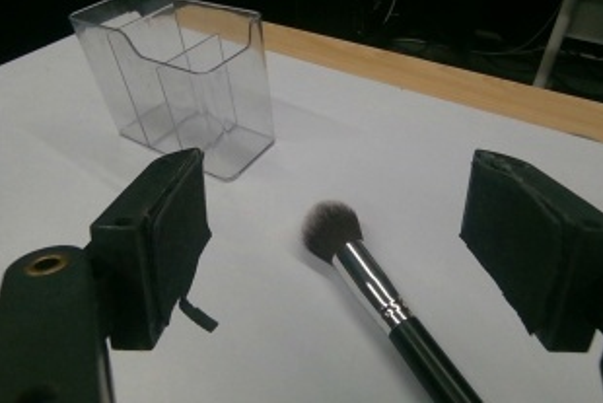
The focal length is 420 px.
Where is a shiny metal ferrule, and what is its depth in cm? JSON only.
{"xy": [370, 285], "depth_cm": 20.9}
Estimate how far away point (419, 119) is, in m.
0.342
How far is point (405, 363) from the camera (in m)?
0.197
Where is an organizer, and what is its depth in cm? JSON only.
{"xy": [201, 47], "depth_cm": 29.2}
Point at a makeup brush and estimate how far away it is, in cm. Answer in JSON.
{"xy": [333, 240], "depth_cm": 22.8}
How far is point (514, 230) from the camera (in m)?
0.083
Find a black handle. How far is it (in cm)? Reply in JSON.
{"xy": [436, 372], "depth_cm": 17.7}
